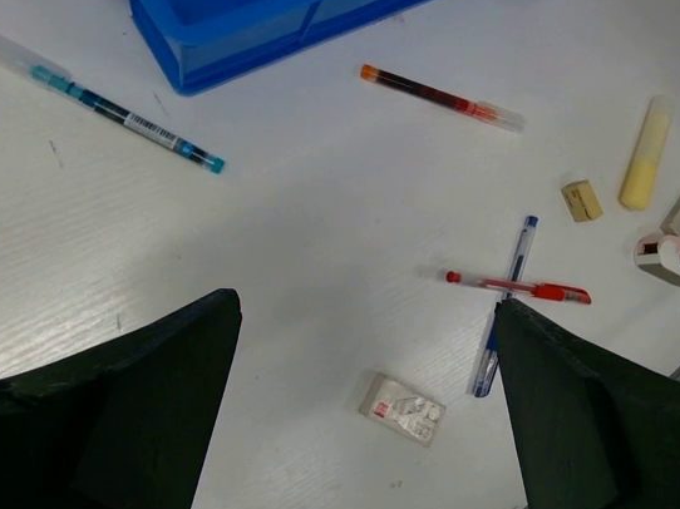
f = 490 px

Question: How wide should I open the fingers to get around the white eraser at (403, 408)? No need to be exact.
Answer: 3 cm

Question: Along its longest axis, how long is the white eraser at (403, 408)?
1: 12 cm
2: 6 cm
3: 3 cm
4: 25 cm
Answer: 2

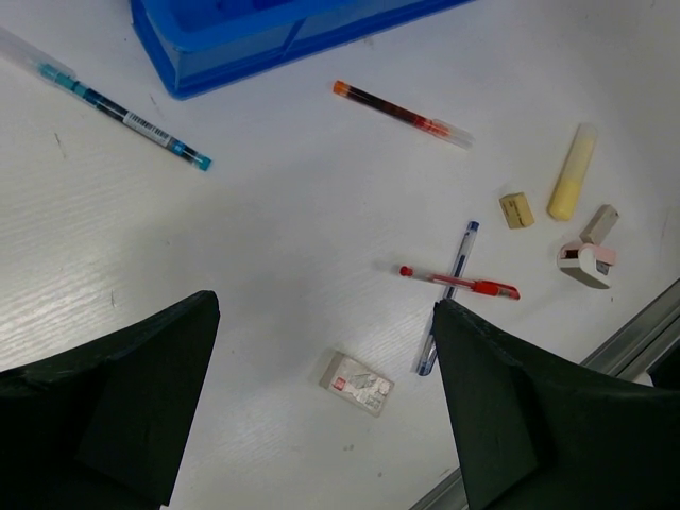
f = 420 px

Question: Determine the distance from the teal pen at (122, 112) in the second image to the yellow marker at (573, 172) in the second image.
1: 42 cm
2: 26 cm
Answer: 1

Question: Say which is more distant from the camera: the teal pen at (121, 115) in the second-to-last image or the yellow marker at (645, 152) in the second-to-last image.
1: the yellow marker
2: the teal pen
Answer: 1

